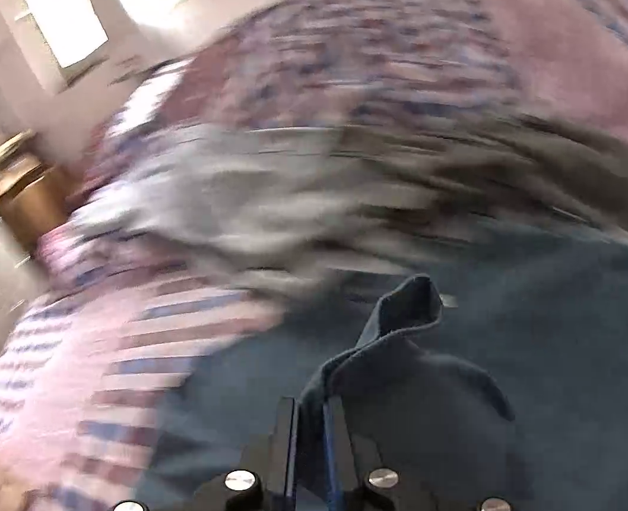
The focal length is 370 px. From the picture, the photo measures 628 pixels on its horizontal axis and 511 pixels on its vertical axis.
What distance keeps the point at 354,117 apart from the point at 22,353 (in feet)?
2.575

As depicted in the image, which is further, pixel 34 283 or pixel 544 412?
pixel 34 283

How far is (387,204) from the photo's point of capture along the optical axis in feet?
1.130

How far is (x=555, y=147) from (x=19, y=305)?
1502 mm

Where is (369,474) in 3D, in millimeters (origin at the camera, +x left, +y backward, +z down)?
(-13, -73, 50)

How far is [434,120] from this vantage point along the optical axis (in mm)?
505

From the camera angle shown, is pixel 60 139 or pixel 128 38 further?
pixel 60 139

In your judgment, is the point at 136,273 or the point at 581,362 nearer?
the point at 581,362

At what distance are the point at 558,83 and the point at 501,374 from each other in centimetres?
53.3

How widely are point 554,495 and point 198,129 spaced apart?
70.0cm

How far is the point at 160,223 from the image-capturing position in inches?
21.48

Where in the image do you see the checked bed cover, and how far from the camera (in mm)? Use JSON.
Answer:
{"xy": [405, 38], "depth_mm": 604}

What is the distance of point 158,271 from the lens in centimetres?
56.6

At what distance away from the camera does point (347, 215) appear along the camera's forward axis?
0.366m

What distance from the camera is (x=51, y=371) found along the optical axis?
0.472 meters

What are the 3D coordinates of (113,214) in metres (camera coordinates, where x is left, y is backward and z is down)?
(0.377, -0.617, -0.090)

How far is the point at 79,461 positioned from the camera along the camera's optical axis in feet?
0.948

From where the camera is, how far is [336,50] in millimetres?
615
